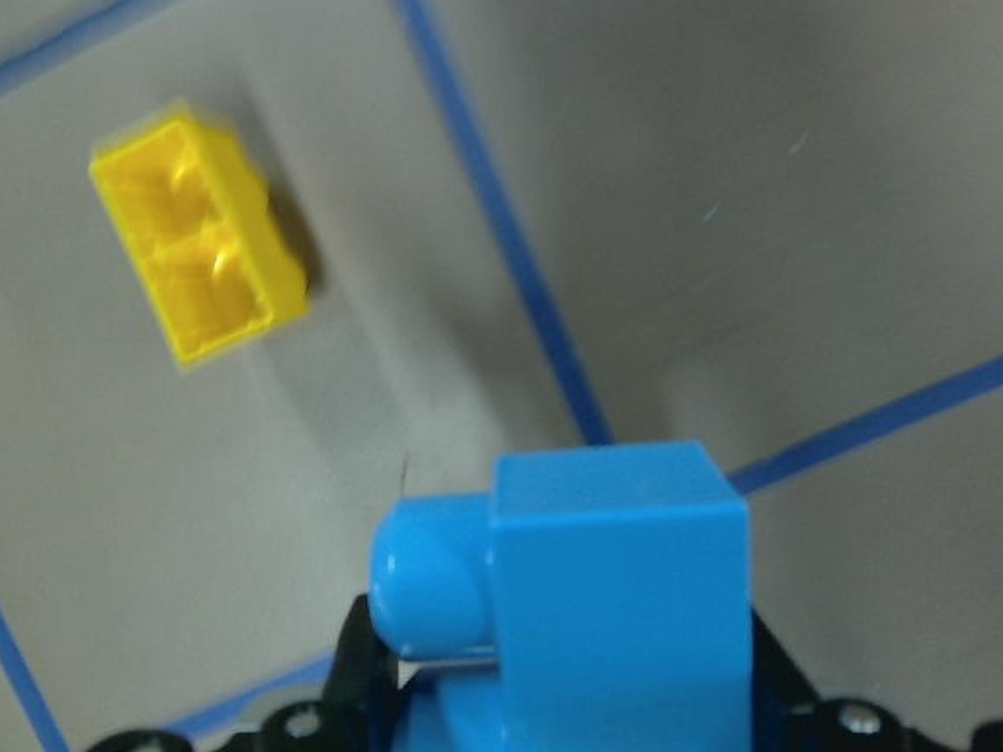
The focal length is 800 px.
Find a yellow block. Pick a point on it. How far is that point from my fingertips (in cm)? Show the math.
Where the fingertips would meet: at (558, 627), depth ≈ 16.0 cm
Yellow block: at (186, 201), depth ≈ 26.1 cm
Forward = object depth − fingertip depth = 26.1 − 16.0 = 10.1 cm
Right of the fingertips ≈ -11.3 cm
Down from the fingertips ≈ -10.2 cm
Total distance = √(forward² + right² + down²) = √(10.1² + (-11.3)² + (-10.2)²) = 18.3 cm
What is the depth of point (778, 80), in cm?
27.1
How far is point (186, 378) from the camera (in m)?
0.29
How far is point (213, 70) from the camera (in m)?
0.28
